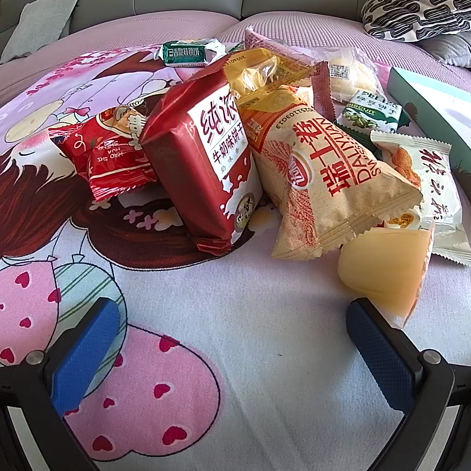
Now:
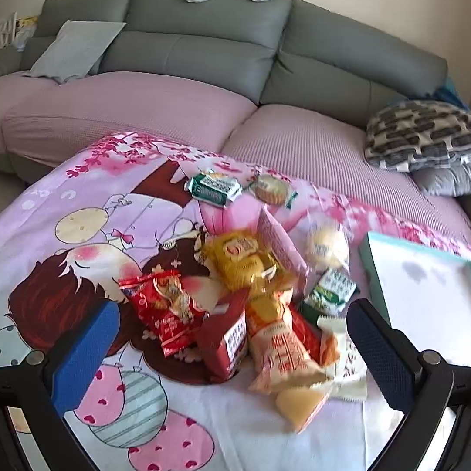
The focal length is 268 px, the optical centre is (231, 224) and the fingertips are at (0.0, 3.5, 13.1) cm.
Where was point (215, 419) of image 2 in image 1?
[216, 329]
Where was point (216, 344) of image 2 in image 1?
[174, 121]
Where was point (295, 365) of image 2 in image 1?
[356, 170]
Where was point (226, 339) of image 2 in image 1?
[195, 121]
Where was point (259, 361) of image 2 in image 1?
[284, 188]
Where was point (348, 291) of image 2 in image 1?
[395, 110]
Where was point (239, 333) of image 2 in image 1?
[229, 129]
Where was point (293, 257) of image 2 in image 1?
[300, 58]
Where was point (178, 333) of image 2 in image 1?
[127, 167]
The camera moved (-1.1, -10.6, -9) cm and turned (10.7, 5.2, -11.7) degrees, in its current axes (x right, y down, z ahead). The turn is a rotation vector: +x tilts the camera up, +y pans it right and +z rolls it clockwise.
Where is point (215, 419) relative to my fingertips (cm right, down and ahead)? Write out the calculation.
Same point in image 1: (216, 329)
Lens distortion: large, but it has little effect on this depth
Without the rotation = (216, 329) rotated by (-10.7, -5.2, 11.7) degrees = (160, 385)
Shift in x = 160 - 215 = -55 px
Pixels from centre = 160 - 231 = -71 px
Depth = (focal length * move right - pixels from centre * move ahead) / shift = (268 * (-1.1) - (-71) * (-9)) / (-55) = (-294.8 - 639) / (-55) = -933.8 / (-55) = 17.0 cm
Right of the camera: about -1.3 cm
Down from the camera: about 15.4 cm
Offset = (right, down, depth) - fingertips = (-1.3, 15.4, 17.0) - (0.0, 3.5, 13.1) = (-1.3, 11.9, 3.9) cm
Between the fingers? no
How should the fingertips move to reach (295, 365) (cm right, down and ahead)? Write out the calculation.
Same point in image 1: (356, 170)
Lens distortion: too large to triangulate
Depth: about 18.7 cm
Right of the camera: about 5.0 cm
Down from the camera: about 11.2 cm
Offset = (right, down, depth) - fingertips = (5.0, 11.2, 18.7) - (0.0, 3.5, 13.1) = (5.0, 7.7, 5.6) cm
Between the fingers? no
